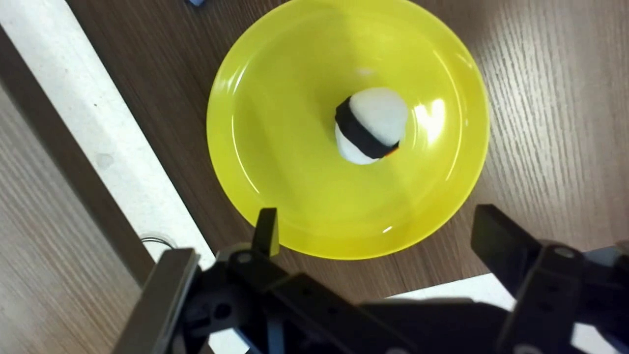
Q: please estimate depth for point (304,170)
Answer in cm. Roughly is fine. Spell it out.
A: twenty-seven centimetres
Q: Distance from camera to the white plush toy at (383,110): does it exceed 40 centimetres? (yes/no)
A: no
Q: In this picture, how far from the camera is the yellow plate at (295,148)? Answer in cm. Roughly is fine. Spell it out.
A: twenty-seven centimetres
Q: Say the depth of point (283,103). Answer in cm. Roughly is fine. Spell it out.
A: twenty-six centimetres
Q: Tell me which of point (242,272) and point (166,21) is more distant from the lens.
A: point (166,21)
Q: between point (502,80) and point (368,199) which is further from camera
A: point (368,199)
Q: What's the distance from my viewpoint to point (150,80)? Answer in cm. Roughly is fine. Spell it out.
A: twenty-six centimetres
